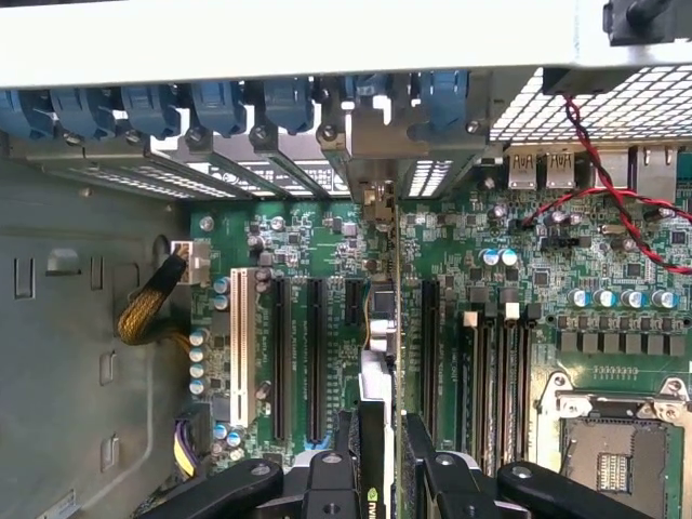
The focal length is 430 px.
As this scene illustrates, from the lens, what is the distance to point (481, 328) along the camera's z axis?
217mm

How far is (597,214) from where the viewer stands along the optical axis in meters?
0.218

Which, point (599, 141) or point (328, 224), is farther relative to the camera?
point (328, 224)

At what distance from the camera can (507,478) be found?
0.098 meters

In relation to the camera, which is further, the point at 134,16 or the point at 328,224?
the point at 328,224

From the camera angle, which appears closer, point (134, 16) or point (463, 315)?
point (134, 16)

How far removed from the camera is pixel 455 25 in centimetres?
7.8

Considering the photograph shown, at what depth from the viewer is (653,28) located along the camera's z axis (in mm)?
76

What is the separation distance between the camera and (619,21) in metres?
0.076

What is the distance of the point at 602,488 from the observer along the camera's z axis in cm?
22.0

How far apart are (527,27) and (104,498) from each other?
22.9 centimetres

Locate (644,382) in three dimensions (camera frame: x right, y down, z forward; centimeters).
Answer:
(15.5, 6.1, 21.7)

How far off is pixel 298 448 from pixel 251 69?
0.210 m

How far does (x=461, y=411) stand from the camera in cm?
22.7

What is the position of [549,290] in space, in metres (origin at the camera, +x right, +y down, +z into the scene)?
(0.107, 0.014, 0.222)

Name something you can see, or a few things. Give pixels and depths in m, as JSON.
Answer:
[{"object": "green motherboard", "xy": [323, 244], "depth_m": 0.235}]

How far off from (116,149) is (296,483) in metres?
0.111

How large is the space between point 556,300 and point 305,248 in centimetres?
13.6
